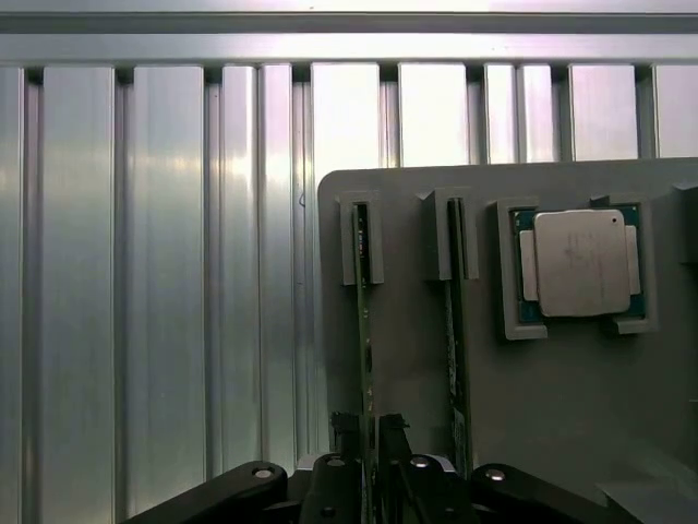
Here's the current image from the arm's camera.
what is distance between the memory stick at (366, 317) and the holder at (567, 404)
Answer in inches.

about 3.7 inches

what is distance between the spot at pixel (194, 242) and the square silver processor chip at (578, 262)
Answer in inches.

about 6.4 inches

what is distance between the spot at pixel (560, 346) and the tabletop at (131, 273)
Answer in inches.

about 7.4 inches

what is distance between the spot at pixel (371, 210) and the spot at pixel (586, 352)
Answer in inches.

about 4.4 inches

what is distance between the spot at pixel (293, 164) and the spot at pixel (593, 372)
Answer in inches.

about 6.3 inches

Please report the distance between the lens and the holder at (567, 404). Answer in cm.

about 18.3 centimetres

